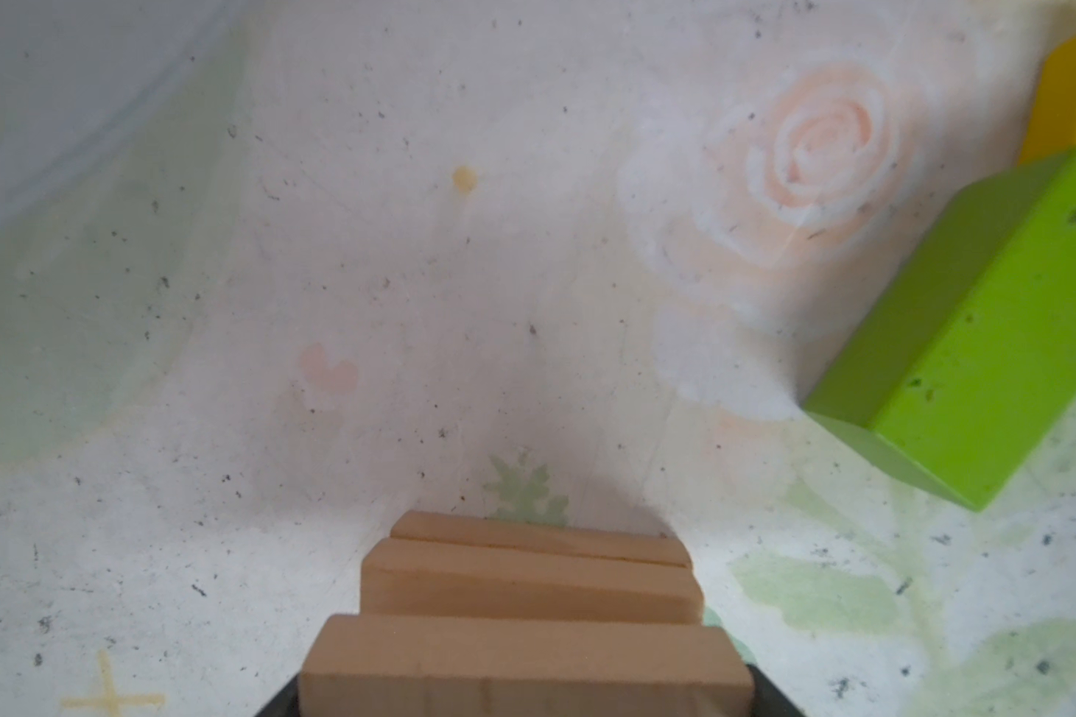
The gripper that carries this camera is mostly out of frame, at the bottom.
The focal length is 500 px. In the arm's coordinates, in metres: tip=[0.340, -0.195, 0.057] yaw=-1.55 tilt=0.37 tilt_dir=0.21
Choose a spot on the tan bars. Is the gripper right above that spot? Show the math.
Tan bars: at (526, 709)
Where the gripper would land: (525, 703)
Error right in the image ~ 0.001 m
Error up in the image ~ 0.008 m
Image right, in the arm's axes = (cos(yaw), sin(yaw)) = (cos(-1.55), sin(-1.55)) = (0.021, -1.000)
Image up, in the arm's axes = (-sin(yaw), cos(yaw)) = (1.000, 0.021)
Move = error right * image right + error up * image up = 0.001 * (0.021, -1.000) + 0.008 * (1.000, 0.021) = (0.008, -0.001) m
Target = tip + move = (0.340, -0.195) + (0.008, -0.001) = (0.348, -0.196) m
Distance to move = sqrt(0.008**2 + (-0.001)**2) = 0.008 m
Lined up (within 0.02 m)? 0.008 < 0.02, so yes
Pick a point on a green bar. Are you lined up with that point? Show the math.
Green bar: at (995, 327)
Where the gripper would land: (525, 703)
Error right in the image ~ 0.089 m
Error up in the image ~ 0.066 m
Image right, in the arm's axes = (cos(yaw), sin(yaw)) = (cos(-1.55), sin(-1.55)) = (0.021, -1.000)
Image up, in the arm's axes = (-sin(yaw), cos(yaw)) = (1.000, 0.021)
Move = error right * image right + error up * image up = 0.089 * (0.021, -1.000) + 0.066 * (1.000, 0.021) = (0.068, -0.088) m
Target = tip + move = (0.340, -0.195) + (0.068, -0.088) = (0.408, -0.283) m
Distance to move = sqrt(0.068**2 + (-0.088)**2) = 0.111 m
Lined up (within 0.02 m)? 0.111 >= 0.02, so no
